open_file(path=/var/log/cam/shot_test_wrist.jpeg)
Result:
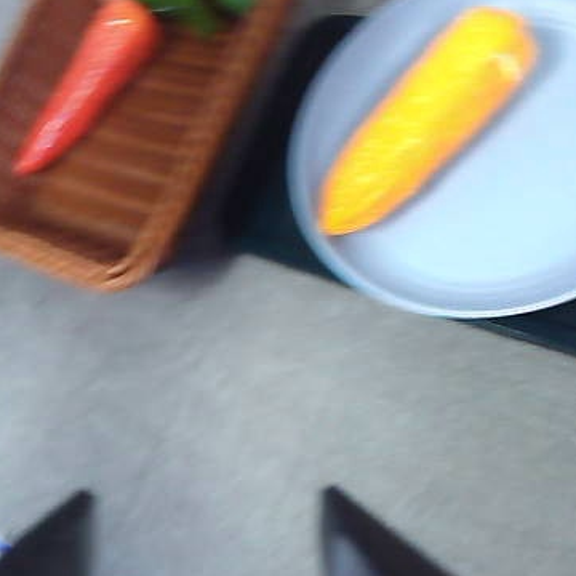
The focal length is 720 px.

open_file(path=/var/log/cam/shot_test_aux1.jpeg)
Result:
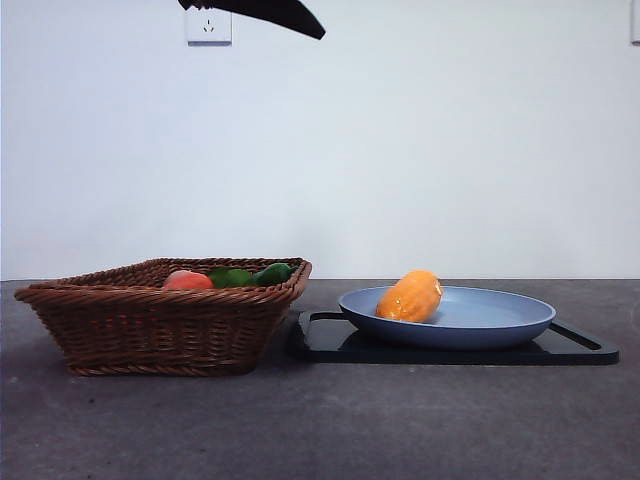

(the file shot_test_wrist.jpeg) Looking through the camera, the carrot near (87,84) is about 478 millimetres away.
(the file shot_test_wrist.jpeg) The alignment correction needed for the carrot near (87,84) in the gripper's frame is 77 millimetres to the left and 55 millimetres up.
